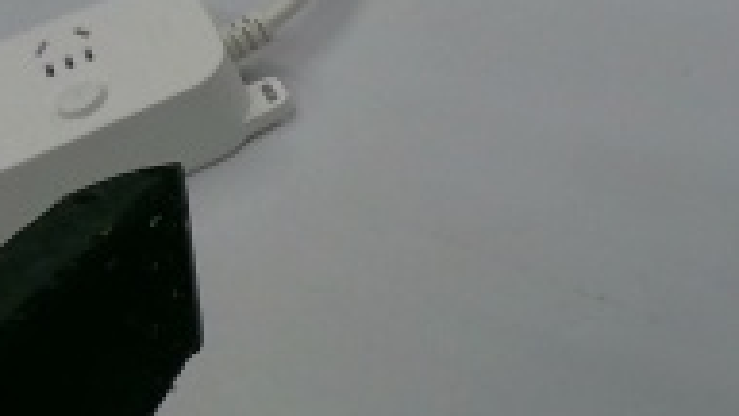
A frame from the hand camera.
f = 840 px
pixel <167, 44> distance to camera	27.9 centimetres.
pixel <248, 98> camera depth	28.3 centimetres.
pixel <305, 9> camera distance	32.9 centimetres.
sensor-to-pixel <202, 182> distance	27.9 centimetres.
